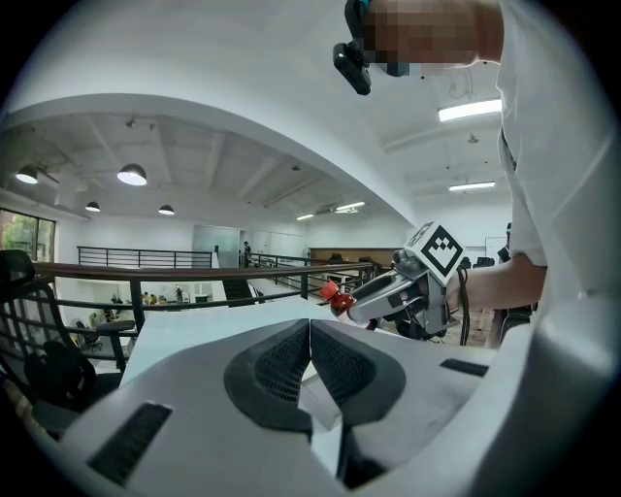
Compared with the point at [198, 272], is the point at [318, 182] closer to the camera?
No
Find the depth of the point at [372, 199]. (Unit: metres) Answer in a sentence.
The depth is 2.51 m.
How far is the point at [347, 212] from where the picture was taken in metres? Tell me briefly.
5.36 m.
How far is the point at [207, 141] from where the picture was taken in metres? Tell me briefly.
2.61 m.
